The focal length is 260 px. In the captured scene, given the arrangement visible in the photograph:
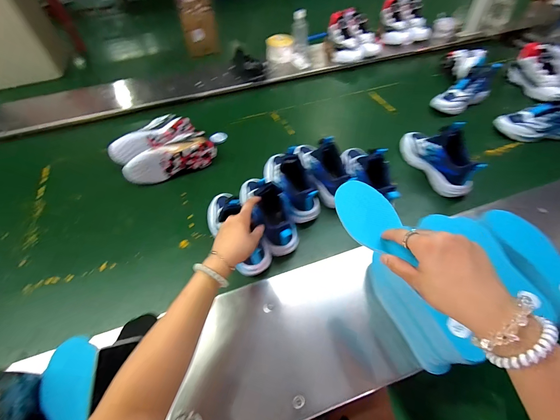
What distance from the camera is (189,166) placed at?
0.76 meters

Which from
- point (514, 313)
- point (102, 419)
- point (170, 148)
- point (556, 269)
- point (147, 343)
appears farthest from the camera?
point (170, 148)

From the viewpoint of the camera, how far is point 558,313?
42.5 centimetres

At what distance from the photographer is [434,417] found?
0.94m

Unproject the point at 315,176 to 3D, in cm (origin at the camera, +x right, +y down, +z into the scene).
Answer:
(8.8, -8.3, 66.1)

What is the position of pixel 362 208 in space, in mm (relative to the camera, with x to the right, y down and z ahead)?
(119, -2, 378)

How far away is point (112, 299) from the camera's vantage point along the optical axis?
23.90 inches

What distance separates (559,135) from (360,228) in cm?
83.9

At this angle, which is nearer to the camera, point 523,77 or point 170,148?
point 170,148

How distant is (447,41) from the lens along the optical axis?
3.773 feet

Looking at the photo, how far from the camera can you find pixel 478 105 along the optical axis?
93.5 cm

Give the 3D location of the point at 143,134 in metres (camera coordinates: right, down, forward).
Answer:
(-0.384, -0.213, 0.743)

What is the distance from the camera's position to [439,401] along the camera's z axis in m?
0.95

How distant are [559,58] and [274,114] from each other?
967 millimetres

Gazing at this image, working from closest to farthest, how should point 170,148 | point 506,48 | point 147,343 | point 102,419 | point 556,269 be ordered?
1. point 102,419
2. point 147,343
3. point 556,269
4. point 170,148
5. point 506,48

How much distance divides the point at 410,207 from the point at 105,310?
820 millimetres

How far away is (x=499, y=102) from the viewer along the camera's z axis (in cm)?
93.5

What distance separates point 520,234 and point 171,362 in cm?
62.9

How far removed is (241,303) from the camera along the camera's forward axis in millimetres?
532

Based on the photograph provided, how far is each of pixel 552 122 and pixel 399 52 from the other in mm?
650

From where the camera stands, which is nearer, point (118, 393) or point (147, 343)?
point (118, 393)

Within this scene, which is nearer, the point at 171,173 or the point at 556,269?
the point at 556,269

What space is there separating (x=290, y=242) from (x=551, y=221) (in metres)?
0.60
